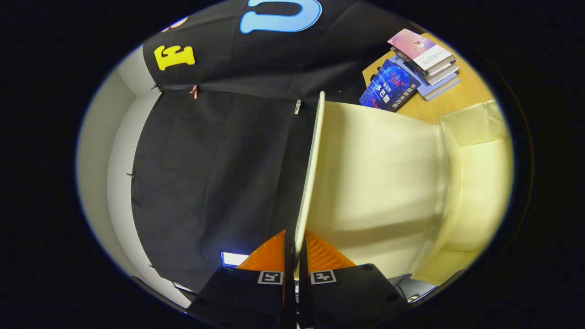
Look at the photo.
Q1. Hey, which is nearer the camera, the blue booklet at pixel x=388, y=87 or the spot at pixel x=269, y=178?
A1. Between the blue booklet at pixel x=388, y=87 and the spot at pixel x=269, y=178, the one closer to the camera is the blue booklet at pixel x=388, y=87.

Q2. How far would I have to move to get from the spot at pixel x=176, y=214 to the blue booklet at pixel x=388, y=87 in a straight line?
A2. The Euclidean distance from the spot at pixel x=176, y=214 to the blue booklet at pixel x=388, y=87 measures 1.196 metres.

Q3. Camera-to-spot at pixel x=187, y=82 range?
A3. The z-distance from the camera to the spot at pixel x=187, y=82 is 0.639 metres.

Q4. What's the distance from my viewpoint to the spot at pixel x=176, y=214?
A4. Measured from the camera, the spot at pixel x=176, y=214 is 0.625 metres away.

Q5. What distance separates the spot at pixel x=337, y=61 from the camera?
A5. The scene depth at the spot at pixel x=337, y=61 is 0.560 metres.

